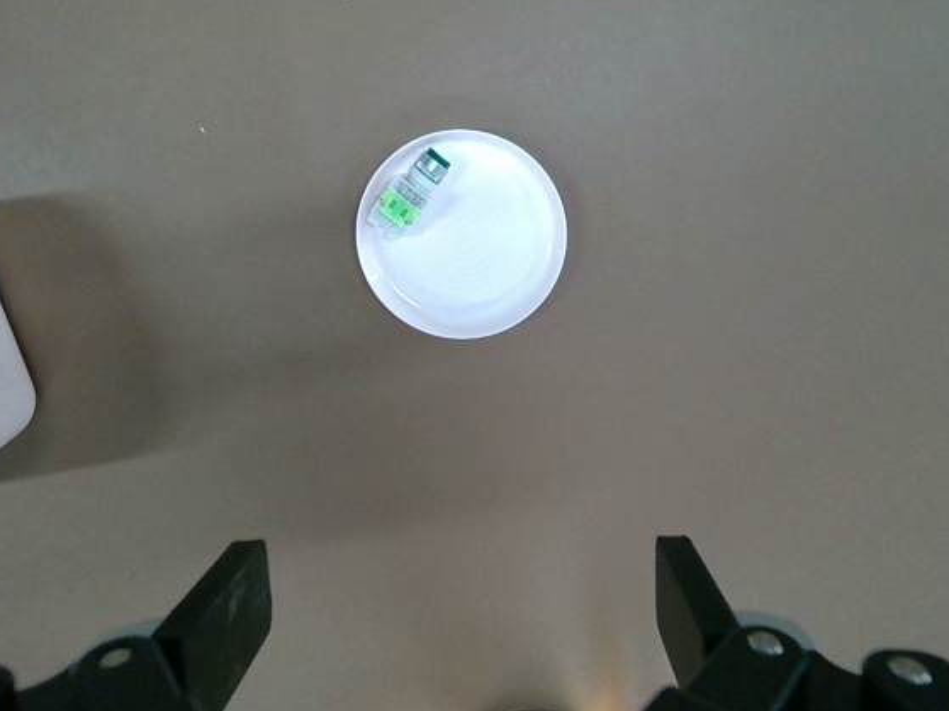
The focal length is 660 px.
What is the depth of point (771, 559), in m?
0.691
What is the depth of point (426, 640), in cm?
70.4
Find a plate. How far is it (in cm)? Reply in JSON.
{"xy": [474, 267], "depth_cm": 59.9}
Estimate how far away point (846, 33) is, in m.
0.558
